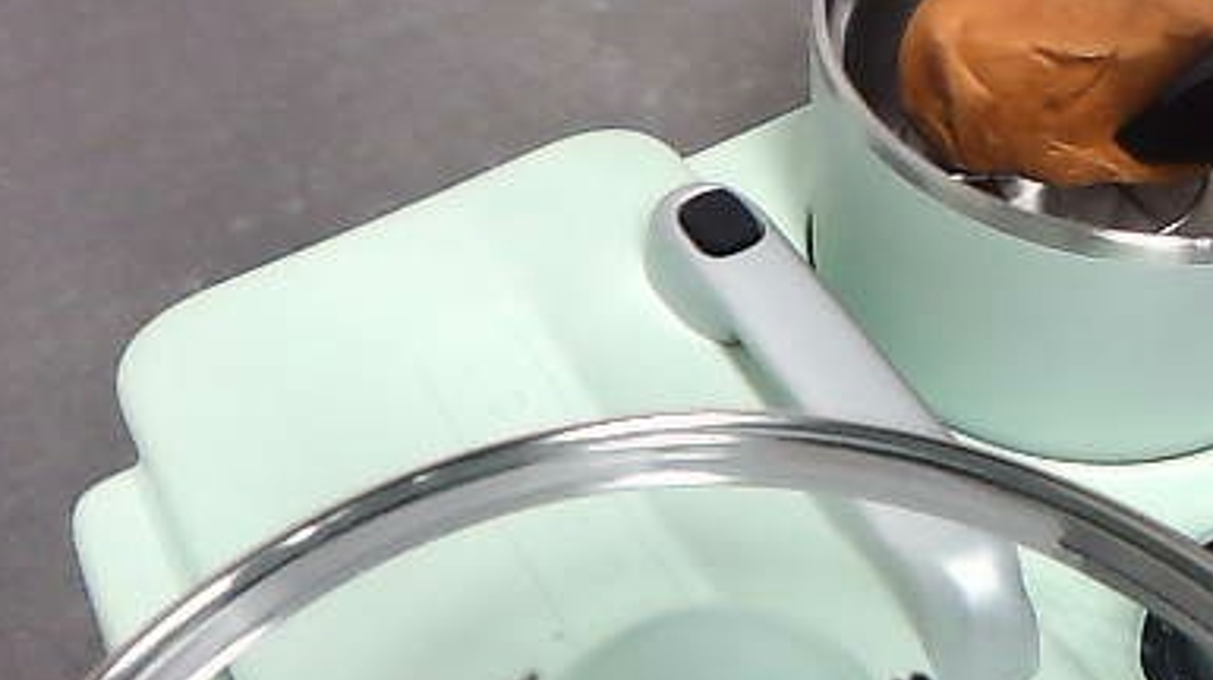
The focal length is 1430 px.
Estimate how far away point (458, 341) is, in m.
0.37
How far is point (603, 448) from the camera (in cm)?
17.6
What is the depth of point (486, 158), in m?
0.53
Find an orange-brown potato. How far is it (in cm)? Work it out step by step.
Pixel: (1028, 58)
Edges: (904, 42), (1169, 80)
Apparent size = sqrt((1169 - 904)**2 + (80 - 42)**2) = 268 px
Actual size ~ 6.9 cm
Distance from the camera = focal length * actual size / apparent size = 1430 * 6.9 / 268 = 36.8 cm
